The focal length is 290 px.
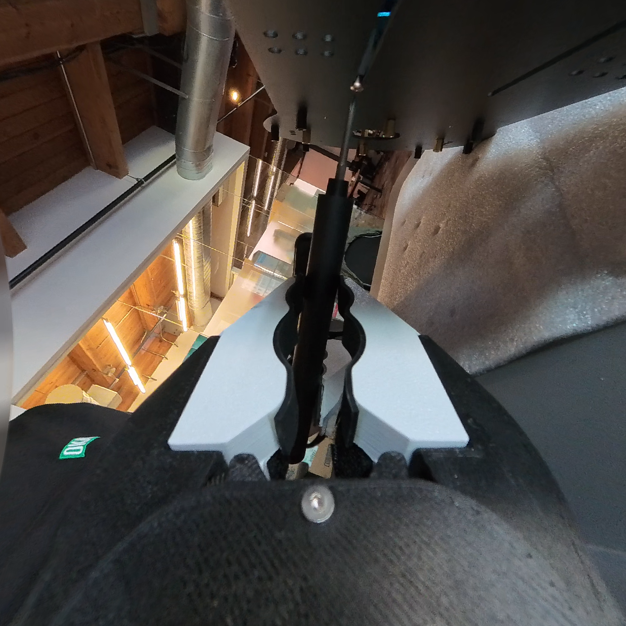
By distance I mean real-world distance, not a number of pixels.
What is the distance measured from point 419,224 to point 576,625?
0.262m

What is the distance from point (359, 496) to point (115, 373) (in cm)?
507.4

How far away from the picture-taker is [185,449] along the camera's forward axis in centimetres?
6.5

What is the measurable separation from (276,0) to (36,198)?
3488 millimetres

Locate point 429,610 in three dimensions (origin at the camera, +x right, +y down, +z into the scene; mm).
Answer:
(16, 40, 40)

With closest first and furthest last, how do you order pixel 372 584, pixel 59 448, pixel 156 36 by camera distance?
pixel 372 584 < pixel 59 448 < pixel 156 36

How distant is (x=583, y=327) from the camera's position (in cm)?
8.3

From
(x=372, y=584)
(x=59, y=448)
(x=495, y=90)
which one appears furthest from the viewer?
(x=59, y=448)

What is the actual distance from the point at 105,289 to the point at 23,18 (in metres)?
1.576

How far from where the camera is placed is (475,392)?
7.4 centimetres

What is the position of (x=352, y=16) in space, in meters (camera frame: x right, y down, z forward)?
(0.010, -0.074, 0.069)

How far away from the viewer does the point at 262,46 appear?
85 millimetres

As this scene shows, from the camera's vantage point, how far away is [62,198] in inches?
101.66

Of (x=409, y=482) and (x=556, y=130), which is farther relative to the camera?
(x=556, y=130)

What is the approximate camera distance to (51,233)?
7.836 ft

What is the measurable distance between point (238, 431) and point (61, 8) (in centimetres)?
259.3

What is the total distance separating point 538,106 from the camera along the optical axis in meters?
0.121

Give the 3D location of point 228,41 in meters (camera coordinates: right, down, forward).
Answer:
(-0.676, -2.177, 2.262)

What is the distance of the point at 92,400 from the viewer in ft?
10.470

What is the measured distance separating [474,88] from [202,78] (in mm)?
3127

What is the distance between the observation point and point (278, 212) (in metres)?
3.567

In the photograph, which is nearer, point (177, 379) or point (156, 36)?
point (177, 379)

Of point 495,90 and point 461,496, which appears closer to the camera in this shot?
point 461,496
